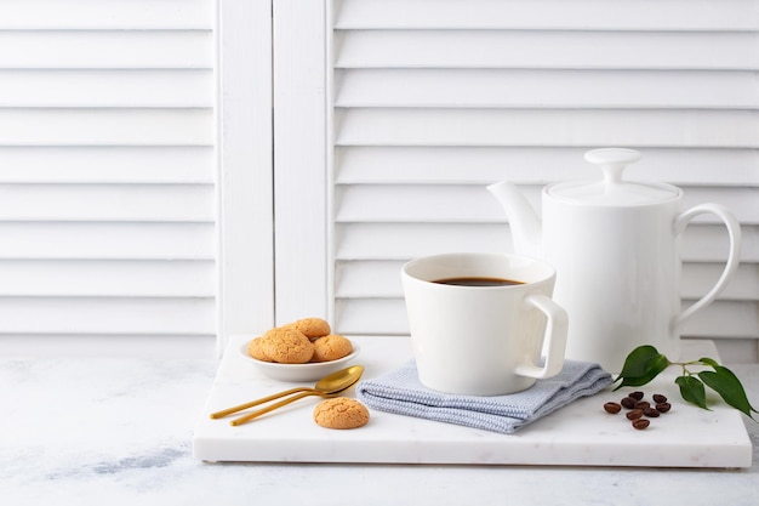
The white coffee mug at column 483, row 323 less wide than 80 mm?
No
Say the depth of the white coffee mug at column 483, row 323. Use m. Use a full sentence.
In camera coordinates, the white coffee mug at column 483, row 323 has a depth of 1.144 m.
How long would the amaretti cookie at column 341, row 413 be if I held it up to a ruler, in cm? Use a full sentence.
From one end to the other, the amaretti cookie at column 341, row 413 is roughly 3.4 cm.
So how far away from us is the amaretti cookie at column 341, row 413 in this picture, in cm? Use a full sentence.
The distance between the lens and the amaretti cookie at column 341, row 413 is 113.9 cm.
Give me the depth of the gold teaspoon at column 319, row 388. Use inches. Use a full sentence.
Along the camera's viewing axis, the gold teaspoon at column 319, row 388 is 47.3 in out.
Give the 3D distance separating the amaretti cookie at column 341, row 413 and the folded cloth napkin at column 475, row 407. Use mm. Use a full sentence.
Taking depth into account, the amaretti cookie at column 341, row 413 and the folded cloth napkin at column 475, row 407 are 87 mm apart.
